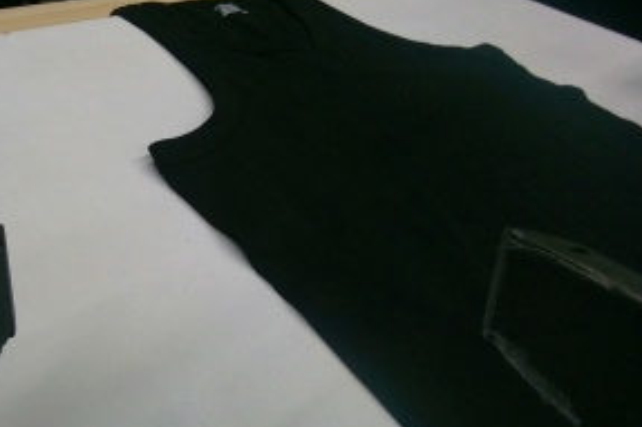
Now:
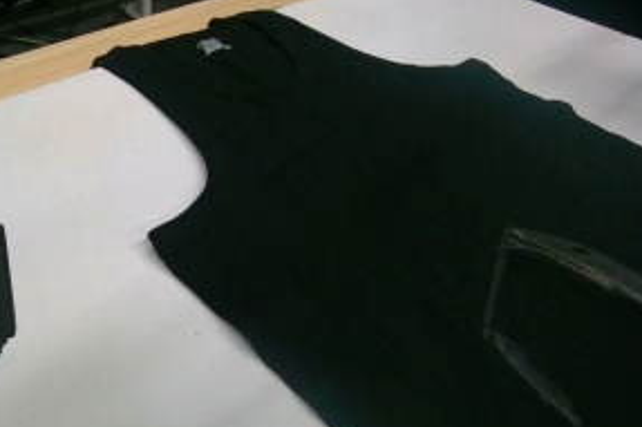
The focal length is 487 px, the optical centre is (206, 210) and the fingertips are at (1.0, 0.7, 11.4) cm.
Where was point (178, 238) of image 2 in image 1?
[179, 156]
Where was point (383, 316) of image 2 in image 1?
[382, 242]
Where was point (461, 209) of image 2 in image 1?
[468, 163]
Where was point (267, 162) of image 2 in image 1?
[274, 104]
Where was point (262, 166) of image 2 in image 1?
[269, 107]
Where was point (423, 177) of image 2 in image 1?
[431, 133]
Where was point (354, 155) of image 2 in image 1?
[362, 108]
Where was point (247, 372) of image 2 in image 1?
[237, 275]
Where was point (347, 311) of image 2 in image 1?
[346, 234]
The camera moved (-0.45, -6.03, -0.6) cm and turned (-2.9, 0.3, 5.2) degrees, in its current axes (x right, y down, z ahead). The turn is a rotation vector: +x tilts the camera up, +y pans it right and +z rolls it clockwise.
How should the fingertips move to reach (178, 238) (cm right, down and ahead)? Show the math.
Same point in image 1: (179, 156)
Lens distortion: small
Without the rotation = (179, 156) rotated by (2.9, -0.3, -5.2) degrees = (170, 134)
Parallax in y = 134 − 238 = -104 px
Pixels from centre = 134 − 210 = -76 px
Depth = (focal length × move down − pixels from centre × move ahead) / parallax = (487 × (-6.03) − (-76) × (-0.6)) / (-104) = (-2936.61 − 45.6) / (-104) = -2982.21 / (-104) = 28.7 cm
Right of the camera = (x − centre x) × depth / focal length = (178 − 206) × 28.7 / 487 = -1.7 cm
Down from the camera = (y − centre y) × depth / focal length = (238 − 210) × 28.7 / 487 = 1.7 cm
Offset = (right, down, depth) − fingertips = (-1.7, 1.7, 28.7) − (1.0, 0.7, 11.4) = (-2.7, 1.0, 17.3) cm
If I closed now, would that point be between the fingertips? no
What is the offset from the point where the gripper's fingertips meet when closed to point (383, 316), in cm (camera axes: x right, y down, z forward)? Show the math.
Same point in image 1: (382, 242)
Lens distortion: small
Without the rotation = (382, 242) rotated by (2.9, -0.3, -5.2) degrees = (380, 201)
Parallax in y = 201 − 316 = -115 px
Pixels from centre = 201 − 210 = -9 px
Depth = (focal length × move down − pixels from centre × move ahead) / parallax = (487 × (-6.03) − (-9) × (-0.6)) / (-115) = (-2936.61 − 5.4) / (-115) = -2942.01 / (-115) = 25.6 cm
Right of the camera = (x − centre x) × depth / focal length = (383 − 206) × 25.6 / 487 = 9.3 cm
Down from the camera = (y − centre y) × depth / focal length = (316 − 210) × 25.6 / 487 = 5.6 cm
Offset = (right, down, depth) − fingertips = (9.3, 5.6, 25.6) − (1.0, 0.7, 11.4) = (8.3, 4.9, 14.2) cm
If I closed now, would that point be between the fingertips? no
